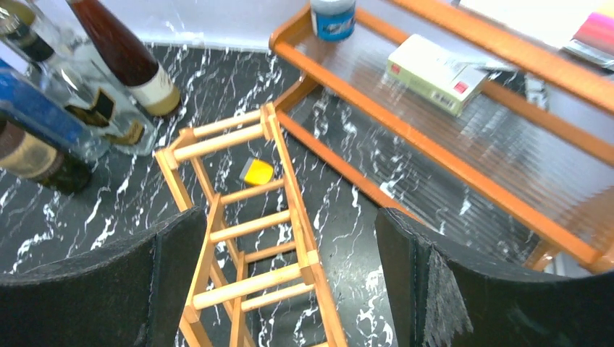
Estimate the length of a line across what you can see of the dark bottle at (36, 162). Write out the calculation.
Real size ≈ 6.3 cm
Opposite edges: (28, 178), (47, 144)
Apparent size = √((47 - 28)² + (178 - 144)²) = 39 px
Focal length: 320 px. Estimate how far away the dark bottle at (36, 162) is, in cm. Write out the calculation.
Distance = focal length × real size / apparent size = 320 × 6.3 / 39 = 51.7 cm
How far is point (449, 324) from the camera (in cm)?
7.8
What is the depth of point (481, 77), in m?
0.38
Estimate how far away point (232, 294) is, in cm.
26.2
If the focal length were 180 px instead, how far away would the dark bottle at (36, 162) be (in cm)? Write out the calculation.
Distance = focal length × real size / apparent size = 180 × 6.3 / 39 = 29.1 cm
